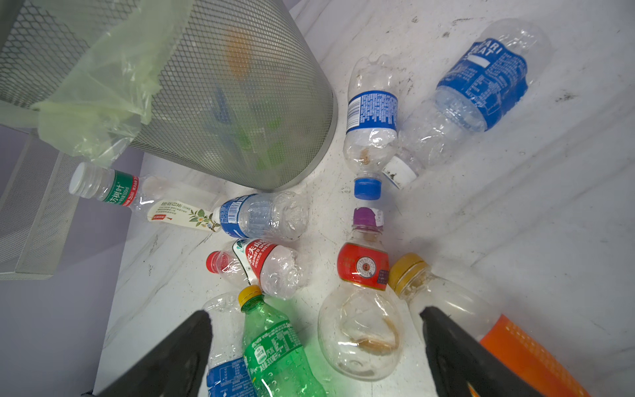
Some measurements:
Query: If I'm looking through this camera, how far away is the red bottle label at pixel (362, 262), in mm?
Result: 208 mm
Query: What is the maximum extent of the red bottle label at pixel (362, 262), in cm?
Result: 4.9 cm
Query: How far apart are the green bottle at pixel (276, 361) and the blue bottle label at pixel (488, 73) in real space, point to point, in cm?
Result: 31.9 cm
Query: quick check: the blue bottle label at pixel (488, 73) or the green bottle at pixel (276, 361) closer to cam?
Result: The blue bottle label
